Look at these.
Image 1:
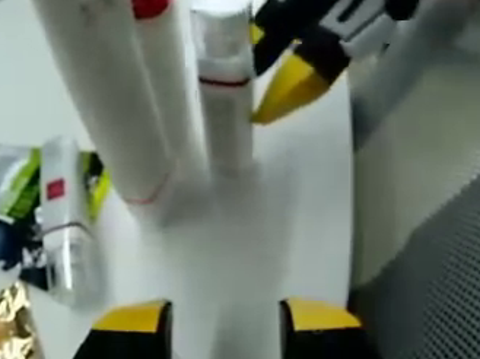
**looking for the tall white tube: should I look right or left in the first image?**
left

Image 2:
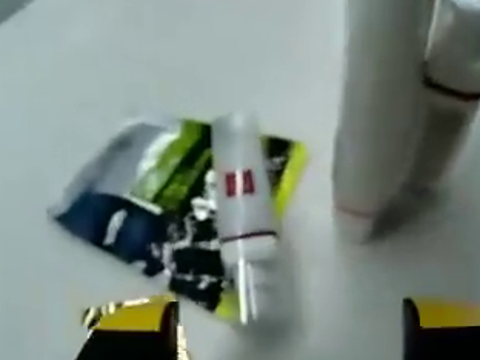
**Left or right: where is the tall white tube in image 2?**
right

